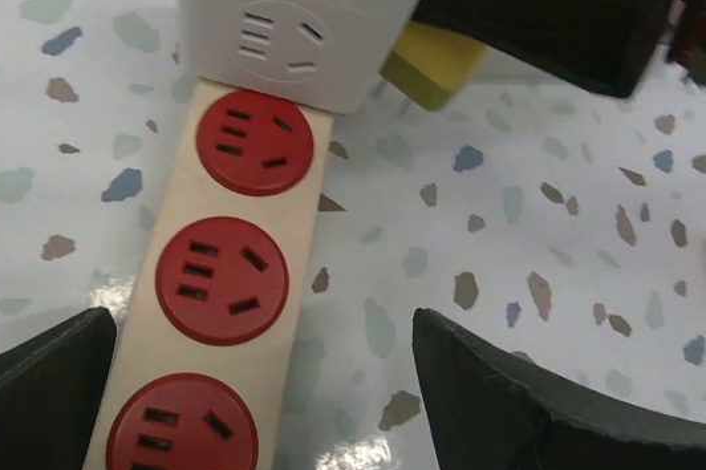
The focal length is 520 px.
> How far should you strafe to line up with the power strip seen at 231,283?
0.7 centimetres to the left
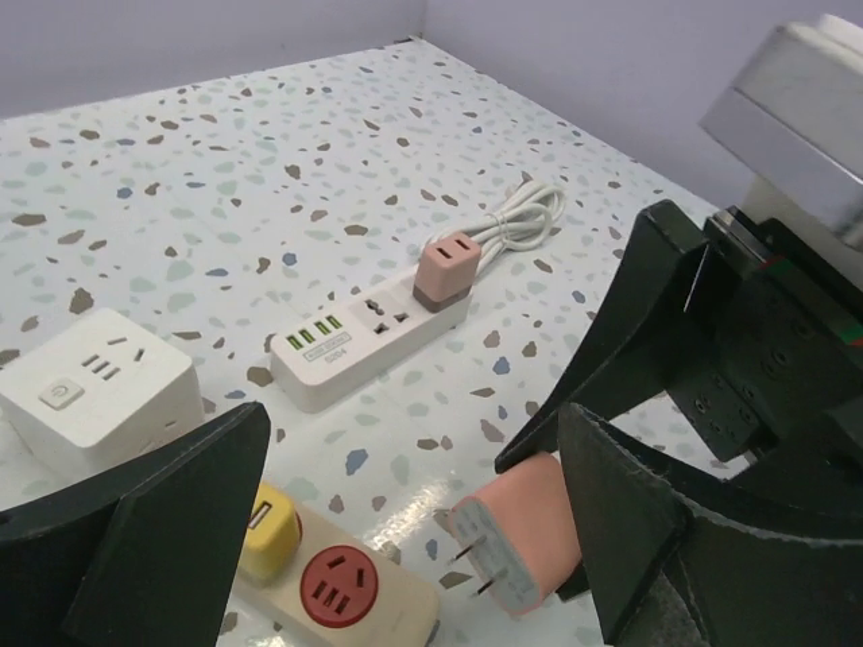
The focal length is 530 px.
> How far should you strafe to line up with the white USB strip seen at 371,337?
3.7 centimetres to the left
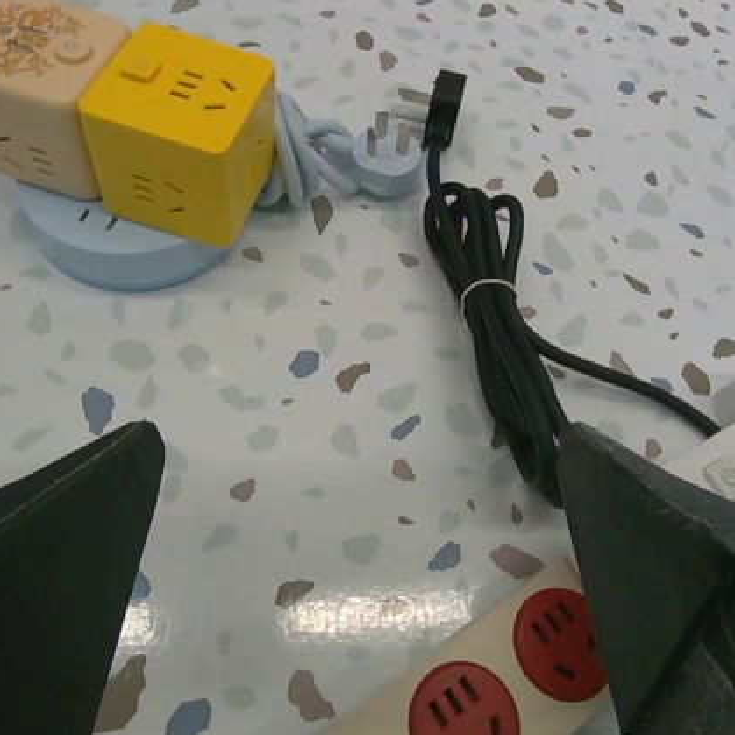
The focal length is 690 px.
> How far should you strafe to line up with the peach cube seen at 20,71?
13.2 centimetres to the left
